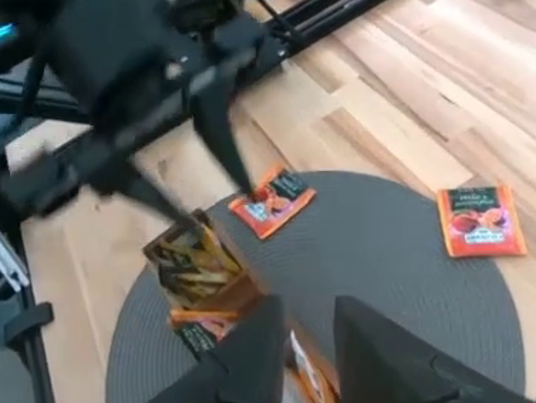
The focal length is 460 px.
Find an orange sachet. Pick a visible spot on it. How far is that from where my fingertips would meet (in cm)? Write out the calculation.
Where the fingertips would meet: at (311, 314), depth ≈ 10.9 cm
Orange sachet: at (478, 217), depth ≈ 41.8 cm
Ahead = object depth − fingertip depth = 41.8 − 10.9 = 30.9 cm
Right of the fingertips ≈ 18.2 cm
Down from the fingertips ≈ -3.6 cm
Distance = √(ahead² + right² + down²) = √(30.9² + 18.2² + (-3.6)²) = 36.0 cm
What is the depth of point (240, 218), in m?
0.500
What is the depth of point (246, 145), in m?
0.564
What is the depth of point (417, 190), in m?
0.459
